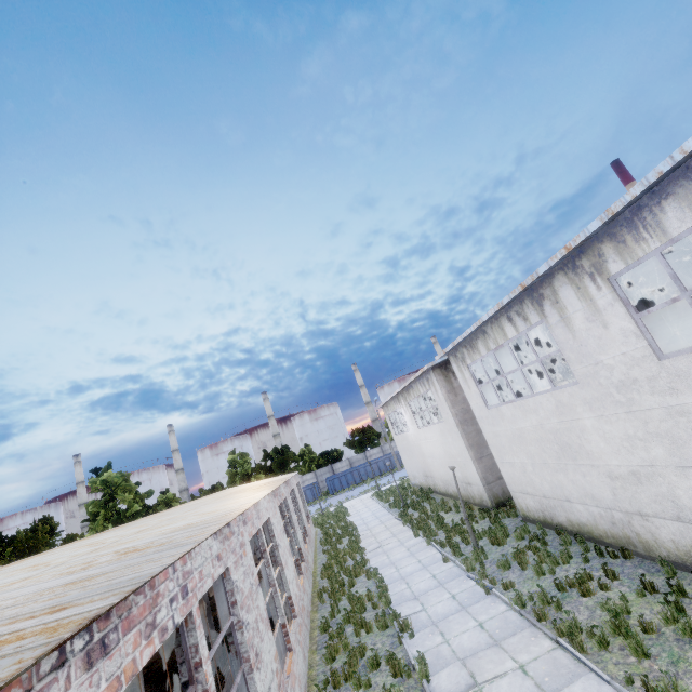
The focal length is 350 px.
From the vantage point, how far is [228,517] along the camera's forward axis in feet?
23.9

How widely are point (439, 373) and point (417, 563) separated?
30.8 ft

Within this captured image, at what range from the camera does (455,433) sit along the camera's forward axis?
19.1m

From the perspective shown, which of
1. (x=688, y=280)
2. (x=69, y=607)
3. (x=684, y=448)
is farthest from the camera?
(x=688, y=280)

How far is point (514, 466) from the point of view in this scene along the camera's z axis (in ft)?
47.3

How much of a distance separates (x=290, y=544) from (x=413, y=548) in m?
5.95

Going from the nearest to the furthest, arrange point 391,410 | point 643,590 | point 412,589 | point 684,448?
point 684,448
point 643,590
point 412,589
point 391,410

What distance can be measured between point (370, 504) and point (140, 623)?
31022mm

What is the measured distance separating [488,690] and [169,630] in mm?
7046

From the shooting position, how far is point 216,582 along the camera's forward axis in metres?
6.43

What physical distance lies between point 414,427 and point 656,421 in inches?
749

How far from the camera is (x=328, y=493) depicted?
2063 inches

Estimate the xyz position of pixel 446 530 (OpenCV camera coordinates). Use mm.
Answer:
(4941, 9108, 17094)

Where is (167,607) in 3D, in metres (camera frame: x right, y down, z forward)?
(-2.11, 3.08, 4.09)

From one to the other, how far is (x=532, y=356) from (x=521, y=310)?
24.3 ft

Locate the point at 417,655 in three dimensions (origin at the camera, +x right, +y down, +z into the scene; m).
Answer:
(1.87, 8.06, 9.01)

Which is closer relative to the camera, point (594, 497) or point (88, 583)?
point (88, 583)

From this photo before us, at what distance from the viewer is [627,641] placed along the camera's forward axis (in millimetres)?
6723

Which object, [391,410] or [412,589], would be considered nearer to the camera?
[412,589]

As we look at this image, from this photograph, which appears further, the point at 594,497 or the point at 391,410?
the point at 391,410

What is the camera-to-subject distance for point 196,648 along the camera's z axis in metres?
4.52

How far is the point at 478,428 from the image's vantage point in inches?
740

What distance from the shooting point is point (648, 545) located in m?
9.20
